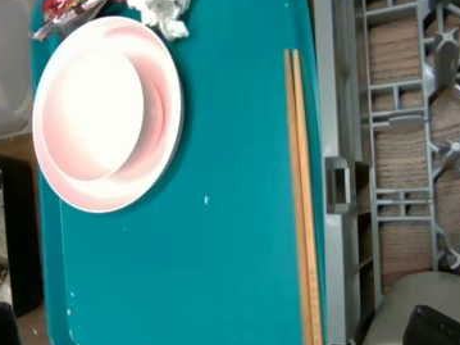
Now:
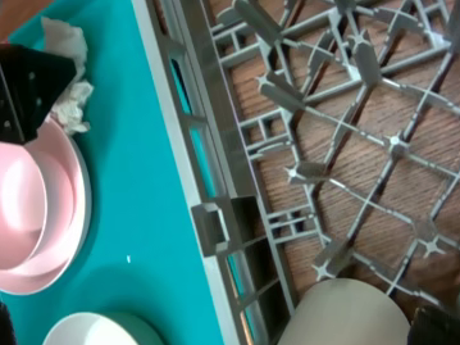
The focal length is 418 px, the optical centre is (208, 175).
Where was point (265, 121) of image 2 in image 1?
[400, 90]
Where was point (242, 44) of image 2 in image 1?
[394, 0]
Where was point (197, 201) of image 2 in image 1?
[334, 153]
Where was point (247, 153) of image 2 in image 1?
[372, 119]
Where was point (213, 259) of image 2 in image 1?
[337, 218]
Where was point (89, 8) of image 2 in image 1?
out of view
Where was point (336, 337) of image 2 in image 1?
hidden
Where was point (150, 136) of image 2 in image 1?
[260, 79]
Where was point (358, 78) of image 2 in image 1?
out of view
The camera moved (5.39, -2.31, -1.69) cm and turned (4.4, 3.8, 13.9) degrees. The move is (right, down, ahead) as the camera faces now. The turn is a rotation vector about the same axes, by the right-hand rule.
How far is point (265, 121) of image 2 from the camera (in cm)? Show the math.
Same point in image 1: (400, 90)
Lens distortion: small
Without the rotation = (400, 90) rotated by (-4.4, -3.8, -13.9) degrees = (344, 86)
Shift in x = 344 - 265 = 79 px
Pixels from centre = 344 - 208 = 136 px
Depth = (focal length × move right - pixels from centre × move ahead) / shift = (418 × 5.39 - 136 × (-1.69)) / 79 = (2253.02 - (-229.84)) / 79 = 2482.86 / 79 = 31.4 cm
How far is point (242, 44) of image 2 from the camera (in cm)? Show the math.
Same point in image 1: (394, 0)
Lens distortion: small
Without the rotation = (394, 0) rotated by (-4.4, -3.8, -13.9) degrees = (316, 6)
Shift in x = 316 - 242 = 74 px
Pixels from centre = 316 - 208 = 108 px
Depth = (focal length × move right - pixels from centre × move ahead) / shift = (418 × 5.39 - 108 × (-1.69)) / 74 = (2253.02 - (-182.52)) / 74 = 2435.54 / 74 = 32.9 cm
